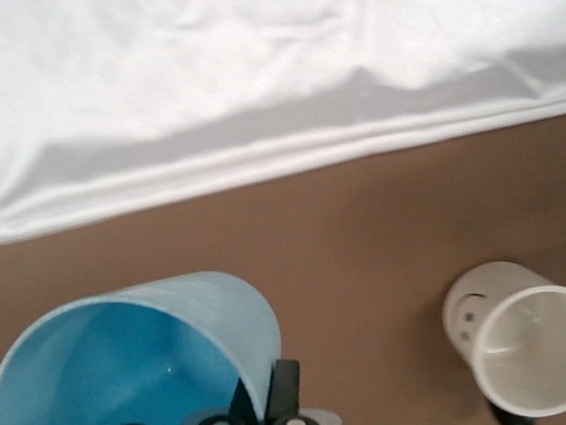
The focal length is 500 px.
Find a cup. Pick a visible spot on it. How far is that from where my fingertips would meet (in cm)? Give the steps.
Where the fingertips would meet: at (270, 402), depth: about 16.4 cm
Cup: at (533, 338), depth: about 40.8 cm
Ahead = object depth - fingertip depth = 40.8 - 16.4 = 24.4 cm
Right of the fingertips: about 20.1 cm
Down from the fingertips: about 4.0 cm
Total distance = sqrt(ahead^2 + right^2 + down^2) = sqrt(24.4^2 + 20.1^2 + 4.0^2) = 31.9 cm
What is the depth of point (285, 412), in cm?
12.8
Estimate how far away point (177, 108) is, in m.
0.382
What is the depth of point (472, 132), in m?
0.390
